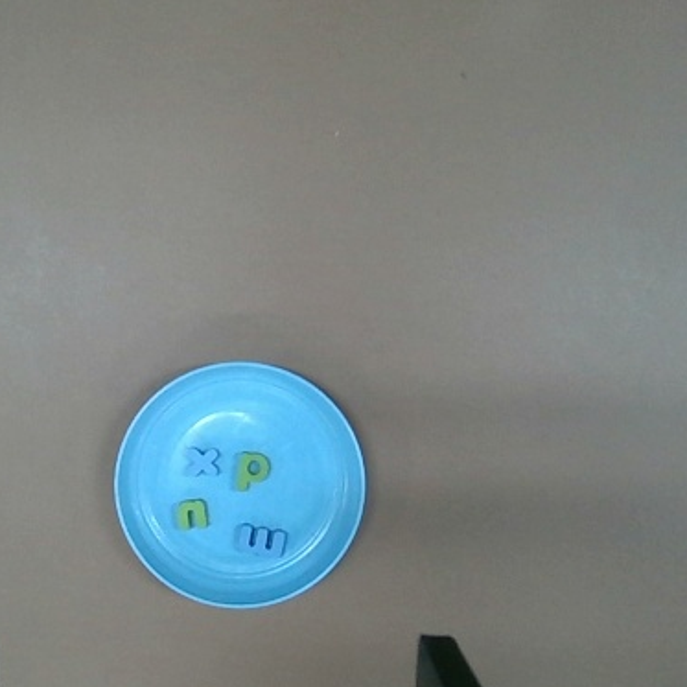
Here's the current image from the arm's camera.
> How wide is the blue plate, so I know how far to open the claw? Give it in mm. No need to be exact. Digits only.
201
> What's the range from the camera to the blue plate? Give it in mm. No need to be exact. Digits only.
585
